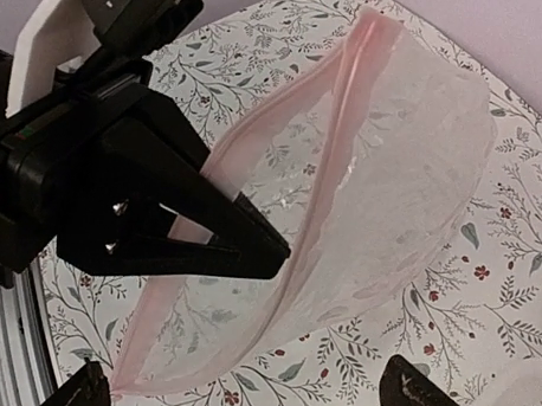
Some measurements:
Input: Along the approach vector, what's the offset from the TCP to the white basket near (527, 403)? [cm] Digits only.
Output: 9.2
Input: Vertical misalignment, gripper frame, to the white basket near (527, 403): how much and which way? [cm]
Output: down: 22.7
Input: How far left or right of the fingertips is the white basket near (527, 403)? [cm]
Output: right: 27.6
